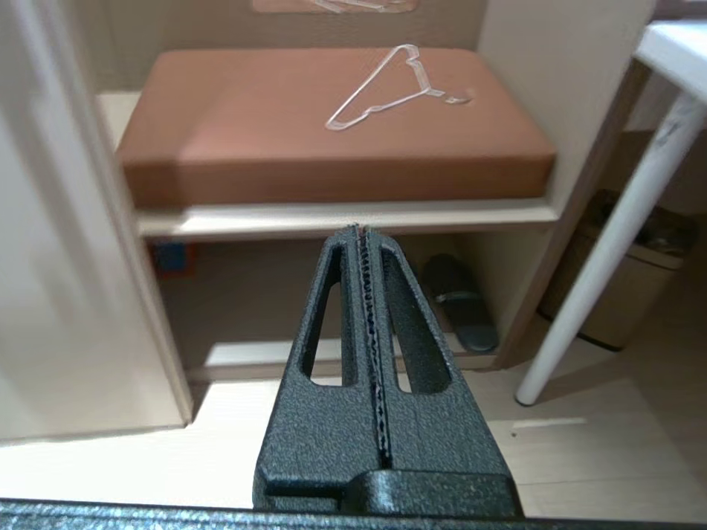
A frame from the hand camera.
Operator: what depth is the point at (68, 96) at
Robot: 18.5 inches
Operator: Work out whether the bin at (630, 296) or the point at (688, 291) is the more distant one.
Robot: the point at (688, 291)
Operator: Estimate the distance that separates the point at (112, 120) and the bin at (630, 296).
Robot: 44.5 inches
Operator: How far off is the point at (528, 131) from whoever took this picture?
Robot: 32.3 inches
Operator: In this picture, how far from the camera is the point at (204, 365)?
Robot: 38.6 inches
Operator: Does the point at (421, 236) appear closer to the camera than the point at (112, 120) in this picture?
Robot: nope
